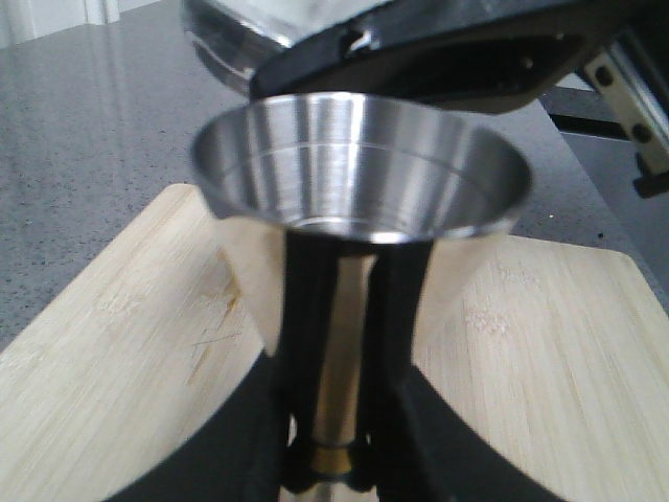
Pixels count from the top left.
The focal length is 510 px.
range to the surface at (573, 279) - 27.3 cm
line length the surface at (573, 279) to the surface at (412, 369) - 20.7 cm
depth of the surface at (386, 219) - 9.4 cm
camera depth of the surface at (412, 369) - 9.8 cm
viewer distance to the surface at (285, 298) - 6.4 cm
